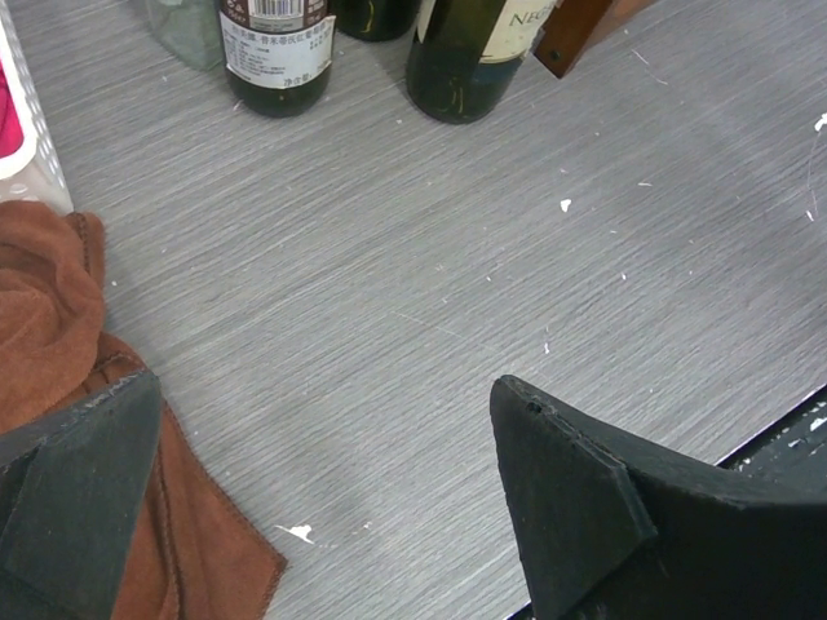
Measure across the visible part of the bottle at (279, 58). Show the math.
True size ≈ 6.6 cm
Edges: (225, 58), (331, 58)
Size in the image = 331 − 225 = 106 px
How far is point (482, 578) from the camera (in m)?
0.317
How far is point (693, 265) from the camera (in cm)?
38.4
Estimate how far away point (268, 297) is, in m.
0.354
